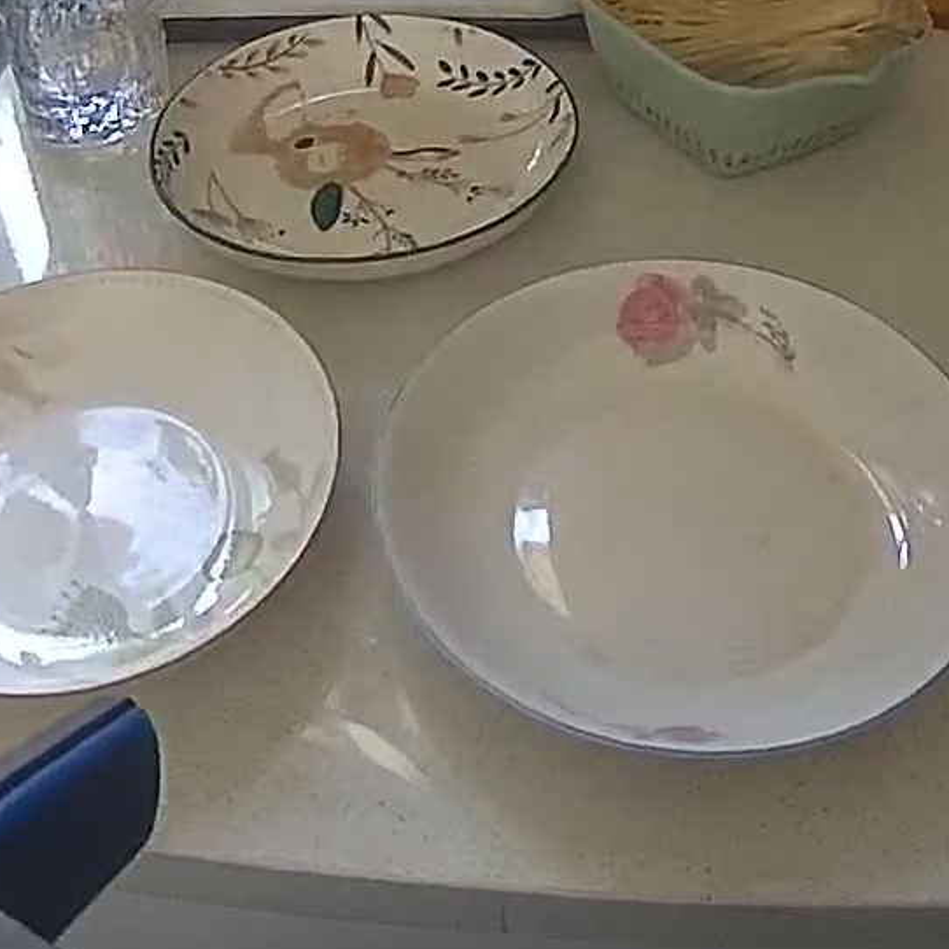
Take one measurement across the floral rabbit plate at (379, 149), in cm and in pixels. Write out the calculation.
True size ≈ 18.5 cm
Opposite edges: (153, 140), (571, 151)
Apparent size = √((571 − 153)² + (151 − 140)²) = 418 px
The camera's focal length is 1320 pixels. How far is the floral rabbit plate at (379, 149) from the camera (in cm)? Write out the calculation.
Distance from the camera = focal length × true size / apparent size = 1320 × 18.5 / 418 = 58.4 cm
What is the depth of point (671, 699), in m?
0.39
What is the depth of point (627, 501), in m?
0.44
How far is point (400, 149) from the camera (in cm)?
57.6
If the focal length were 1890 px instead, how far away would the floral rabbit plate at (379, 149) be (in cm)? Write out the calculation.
Distance from the camera = focal length × true size / apparent size = 1890 × 18.5 / 418 = 83.6 cm
